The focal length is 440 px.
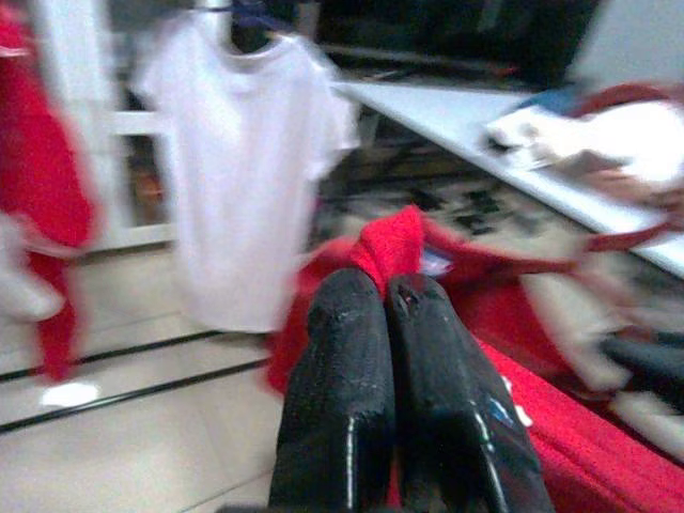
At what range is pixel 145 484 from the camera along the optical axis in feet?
2.744

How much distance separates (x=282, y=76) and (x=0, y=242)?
0.498 metres

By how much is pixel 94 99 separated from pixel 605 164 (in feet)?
3.598

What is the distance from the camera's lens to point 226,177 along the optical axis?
2.825 ft

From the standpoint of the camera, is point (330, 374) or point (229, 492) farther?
point (229, 492)

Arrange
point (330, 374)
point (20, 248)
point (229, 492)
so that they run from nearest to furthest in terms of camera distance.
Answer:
point (330, 374) < point (20, 248) < point (229, 492)

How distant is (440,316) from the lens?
7.4cm

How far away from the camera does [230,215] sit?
896mm

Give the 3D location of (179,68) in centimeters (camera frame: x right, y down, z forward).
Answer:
(-29.5, -34.1, 77.1)

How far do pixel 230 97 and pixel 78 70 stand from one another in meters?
0.483

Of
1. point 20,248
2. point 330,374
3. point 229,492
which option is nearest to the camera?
point 330,374

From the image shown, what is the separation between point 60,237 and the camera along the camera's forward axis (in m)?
0.570

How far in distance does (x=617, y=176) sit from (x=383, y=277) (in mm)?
672

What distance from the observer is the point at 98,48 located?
3.288 ft

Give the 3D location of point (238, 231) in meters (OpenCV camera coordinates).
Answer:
(-0.220, -0.058, 0.908)

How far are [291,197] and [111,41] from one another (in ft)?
2.182

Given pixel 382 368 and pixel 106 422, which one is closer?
pixel 382 368

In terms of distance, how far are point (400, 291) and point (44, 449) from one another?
1.038 metres

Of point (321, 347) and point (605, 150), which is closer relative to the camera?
point (321, 347)

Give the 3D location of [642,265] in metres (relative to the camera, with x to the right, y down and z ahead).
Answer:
(0.353, 0.007, 0.508)

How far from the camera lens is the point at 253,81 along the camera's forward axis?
0.759 meters

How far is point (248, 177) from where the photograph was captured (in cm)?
85.0

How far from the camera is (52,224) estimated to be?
0.559 meters
